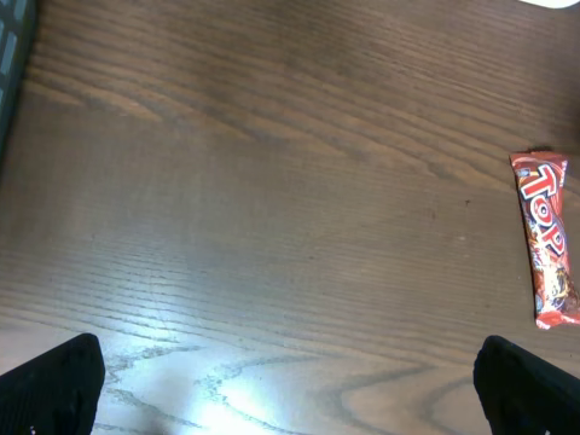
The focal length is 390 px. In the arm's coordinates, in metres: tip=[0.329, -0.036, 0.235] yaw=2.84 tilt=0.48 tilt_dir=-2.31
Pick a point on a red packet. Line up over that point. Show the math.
Red packet: pixel (540, 167)
Going straight down, the gripper lands at: (222, 250)
Offset right in the image ≈ 0.308 m
Offset up in the image ≈ 0.079 m
Image right, in the arm's axes = (cos(yaw), sin(yaw)) = (cos(2.84), sin(2.84)) = (-0.955, 0.297)
Image up, in the arm's axes = (-sin(yaw), cos(yaw)) = (-0.297, -0.955)
Move = offset right × image right + offset up × image up = 0.308 × (-0.955, 0.297) + 0.079 × (-0.297, -0.955) = (-0.318, 0.016) m
New position = tip + move = (0.329, -0.036) + (-0.318, 0.016) = (0.011, -0.020) m
Length of the move = √((-0.318)² + 0.016²) = 0.318 m
Lined up already (within 0.02 m)? 0.318 ≥ 0.02, so no
